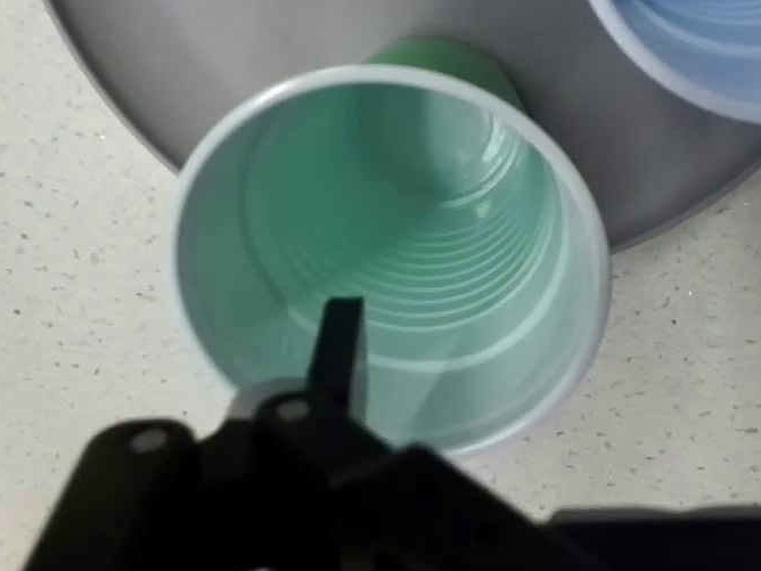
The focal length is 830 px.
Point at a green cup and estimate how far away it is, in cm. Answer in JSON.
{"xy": [377, 186], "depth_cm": 27.8}
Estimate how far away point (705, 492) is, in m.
0.334
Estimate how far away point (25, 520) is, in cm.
37.2
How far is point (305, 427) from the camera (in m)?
0.107
